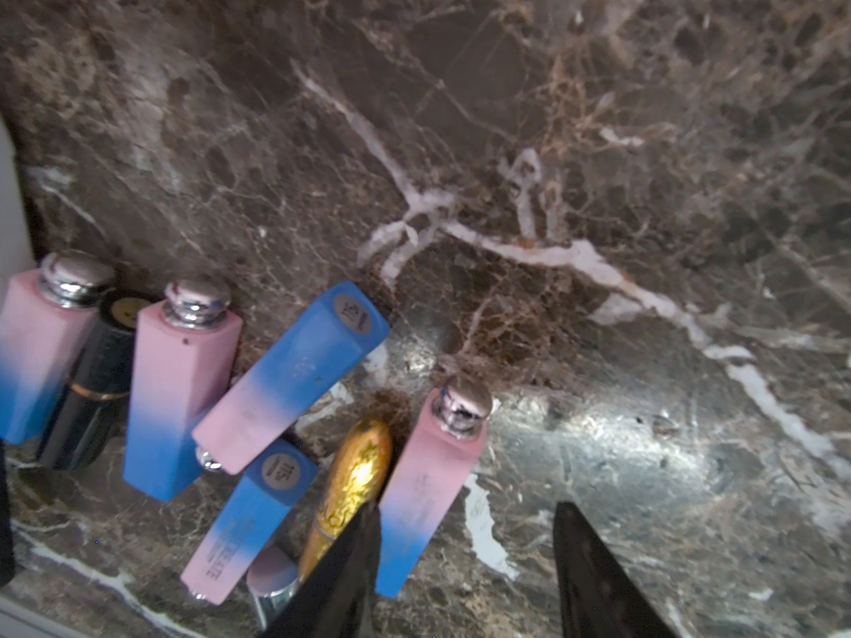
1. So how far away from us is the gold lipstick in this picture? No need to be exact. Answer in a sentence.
The gold lipstick appears at a camera distance of 4 inches.
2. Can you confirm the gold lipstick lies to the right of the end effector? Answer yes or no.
no
